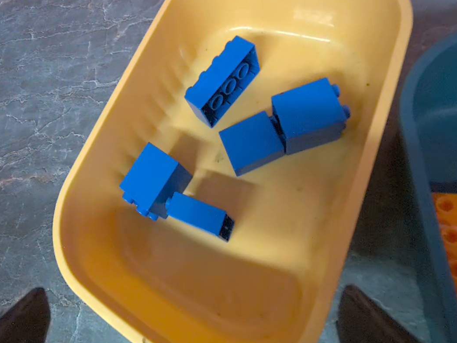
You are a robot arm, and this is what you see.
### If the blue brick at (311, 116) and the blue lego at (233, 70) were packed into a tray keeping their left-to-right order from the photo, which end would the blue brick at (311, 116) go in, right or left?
right

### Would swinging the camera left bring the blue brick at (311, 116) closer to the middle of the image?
no

